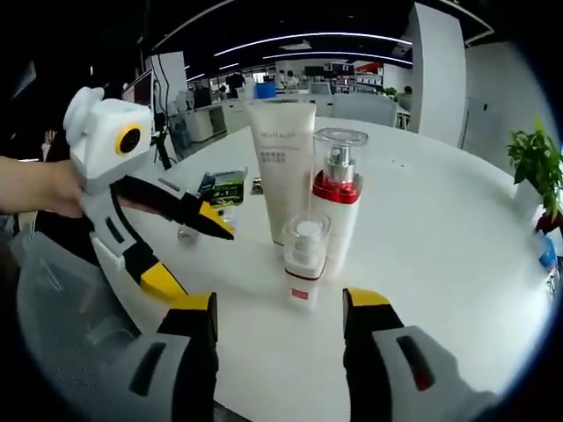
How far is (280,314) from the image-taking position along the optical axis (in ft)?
0.590

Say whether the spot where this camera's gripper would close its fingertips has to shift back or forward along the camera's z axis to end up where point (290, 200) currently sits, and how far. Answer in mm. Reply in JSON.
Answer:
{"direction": "forward", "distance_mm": 45}

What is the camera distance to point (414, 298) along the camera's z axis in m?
0.164

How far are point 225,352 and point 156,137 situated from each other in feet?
2.025

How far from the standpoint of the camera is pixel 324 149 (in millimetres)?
129

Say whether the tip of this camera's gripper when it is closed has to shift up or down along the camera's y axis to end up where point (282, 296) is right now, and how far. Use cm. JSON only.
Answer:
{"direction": "down", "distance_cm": 4.5}

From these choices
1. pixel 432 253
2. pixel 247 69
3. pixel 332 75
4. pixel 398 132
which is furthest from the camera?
pixel 247 69

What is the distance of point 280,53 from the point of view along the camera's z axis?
384.5 centimetres

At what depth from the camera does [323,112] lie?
1.997 m

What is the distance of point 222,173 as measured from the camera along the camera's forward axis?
0.453 m

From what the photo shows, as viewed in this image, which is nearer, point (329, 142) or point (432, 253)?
point (329, 142)

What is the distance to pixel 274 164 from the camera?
0.518 feet

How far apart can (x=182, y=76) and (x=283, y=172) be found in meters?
4.431

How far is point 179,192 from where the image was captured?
0.562ft

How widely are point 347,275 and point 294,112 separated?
192 millimetres

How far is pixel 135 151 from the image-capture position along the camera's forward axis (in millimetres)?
113

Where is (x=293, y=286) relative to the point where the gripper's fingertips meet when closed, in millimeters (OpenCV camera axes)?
(0, 8, 16)

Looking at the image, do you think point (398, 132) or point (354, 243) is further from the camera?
point (398, 132)

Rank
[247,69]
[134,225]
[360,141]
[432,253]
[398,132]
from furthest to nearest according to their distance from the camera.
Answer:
[247,69], [398,132], [134,225], [432,253], [360,141]

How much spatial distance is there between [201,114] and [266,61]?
2914 millimetres

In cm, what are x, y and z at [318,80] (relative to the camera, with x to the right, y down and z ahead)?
(103.2, -346.8, 399.0)

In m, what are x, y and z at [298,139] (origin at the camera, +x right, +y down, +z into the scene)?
(0.015, -0.056, 0.139)

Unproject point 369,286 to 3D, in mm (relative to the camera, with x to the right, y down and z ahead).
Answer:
(109, 93, 193)

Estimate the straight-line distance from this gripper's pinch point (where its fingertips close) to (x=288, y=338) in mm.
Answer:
82

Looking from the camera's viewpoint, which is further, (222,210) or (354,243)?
(222,210)

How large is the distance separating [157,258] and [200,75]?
5.827 metres

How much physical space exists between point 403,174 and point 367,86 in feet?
15.472
